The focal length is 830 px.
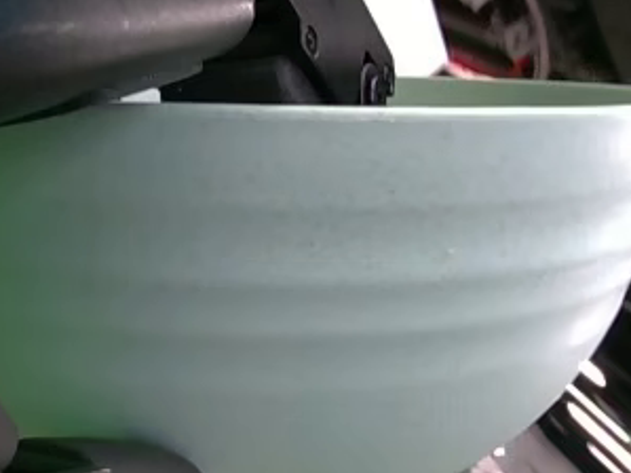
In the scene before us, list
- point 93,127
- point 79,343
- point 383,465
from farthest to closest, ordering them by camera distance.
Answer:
point 383,465
point 79,343
point 93,127

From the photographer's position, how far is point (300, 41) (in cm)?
14.7

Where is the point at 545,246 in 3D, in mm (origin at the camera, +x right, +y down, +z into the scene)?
(39, 2, 141)

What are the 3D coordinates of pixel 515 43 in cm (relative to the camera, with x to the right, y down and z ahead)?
(142.6, -137.8, 601.3)

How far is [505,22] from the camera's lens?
5.92 meters

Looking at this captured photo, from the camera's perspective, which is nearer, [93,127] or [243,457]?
[93,127]

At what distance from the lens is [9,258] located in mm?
133

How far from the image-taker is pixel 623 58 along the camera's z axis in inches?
197.77

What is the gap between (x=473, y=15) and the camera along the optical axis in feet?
20.31

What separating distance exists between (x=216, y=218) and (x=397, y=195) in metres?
0.03

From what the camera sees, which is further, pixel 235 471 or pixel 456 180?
pixel 235 471

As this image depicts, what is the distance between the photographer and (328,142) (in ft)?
0.40

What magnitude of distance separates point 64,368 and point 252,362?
33 mm

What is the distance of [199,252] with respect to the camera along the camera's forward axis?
127mm

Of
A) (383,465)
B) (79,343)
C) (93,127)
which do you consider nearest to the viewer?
(93,127)

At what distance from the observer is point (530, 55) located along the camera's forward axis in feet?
19.67

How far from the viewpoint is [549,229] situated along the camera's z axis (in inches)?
5.50

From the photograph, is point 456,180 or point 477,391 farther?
point 477,391

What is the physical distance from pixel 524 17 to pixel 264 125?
6033 mm

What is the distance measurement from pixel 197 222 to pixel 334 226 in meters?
0.02

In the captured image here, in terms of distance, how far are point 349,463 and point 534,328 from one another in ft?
0.14

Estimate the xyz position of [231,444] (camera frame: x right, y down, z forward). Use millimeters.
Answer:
(-15, 37, 145)

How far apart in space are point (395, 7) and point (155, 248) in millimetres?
2426
